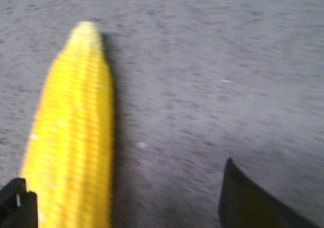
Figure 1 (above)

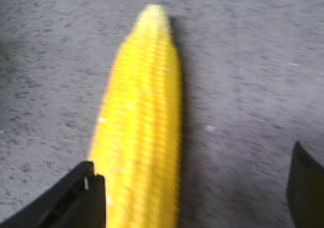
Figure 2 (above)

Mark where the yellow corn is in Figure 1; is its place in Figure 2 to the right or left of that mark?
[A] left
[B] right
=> [B] right
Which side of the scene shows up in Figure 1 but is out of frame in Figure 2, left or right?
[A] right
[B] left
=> [A] right
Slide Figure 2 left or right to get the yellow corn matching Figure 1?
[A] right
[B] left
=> [B] left
